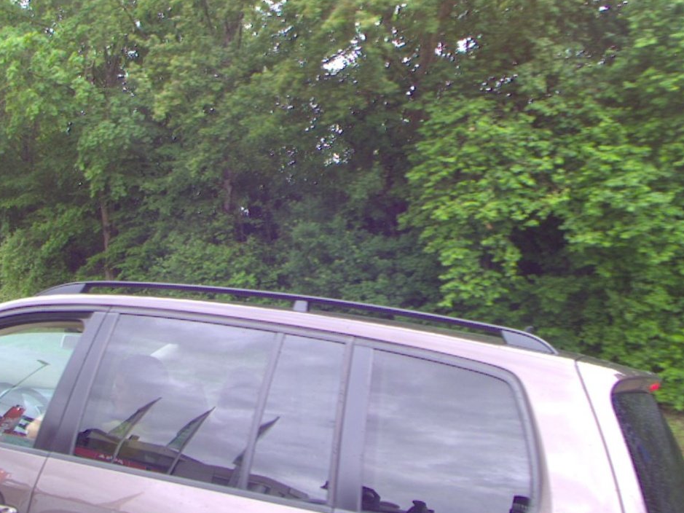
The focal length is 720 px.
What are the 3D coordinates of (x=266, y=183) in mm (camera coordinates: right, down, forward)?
(-2570, -2303, 24141)

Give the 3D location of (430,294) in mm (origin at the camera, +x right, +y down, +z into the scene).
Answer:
(1860, 816, 15763)

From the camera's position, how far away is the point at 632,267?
13.8 meters

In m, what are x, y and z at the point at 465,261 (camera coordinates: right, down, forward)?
(2.20, 0.10, 13.34)

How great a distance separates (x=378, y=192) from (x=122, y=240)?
9980 mm

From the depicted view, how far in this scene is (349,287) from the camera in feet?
53.4

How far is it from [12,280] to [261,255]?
1042 centimetres

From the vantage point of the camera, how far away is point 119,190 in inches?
768

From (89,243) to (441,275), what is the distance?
44.2 feet

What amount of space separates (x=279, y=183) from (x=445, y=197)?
8651mm

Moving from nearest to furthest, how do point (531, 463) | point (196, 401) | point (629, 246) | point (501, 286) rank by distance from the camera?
1. point (196, 401)
2. point (531, 463)
3. point (629, 246)
4. point (501, 286)

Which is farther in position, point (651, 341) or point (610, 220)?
point (651, 341)

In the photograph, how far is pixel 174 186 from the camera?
64.9 ft

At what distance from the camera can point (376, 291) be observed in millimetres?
16308

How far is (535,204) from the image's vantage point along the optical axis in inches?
504

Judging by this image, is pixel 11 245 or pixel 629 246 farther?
pixel 11 245

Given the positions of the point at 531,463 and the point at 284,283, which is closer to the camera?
the point at 531,463

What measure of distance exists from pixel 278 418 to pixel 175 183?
693 inches

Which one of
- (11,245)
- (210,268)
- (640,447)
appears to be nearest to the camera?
(640,447)

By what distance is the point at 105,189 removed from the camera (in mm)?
23077

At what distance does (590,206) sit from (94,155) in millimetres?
13077

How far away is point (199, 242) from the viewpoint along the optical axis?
68.6 ft

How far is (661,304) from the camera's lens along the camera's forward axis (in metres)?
13.5
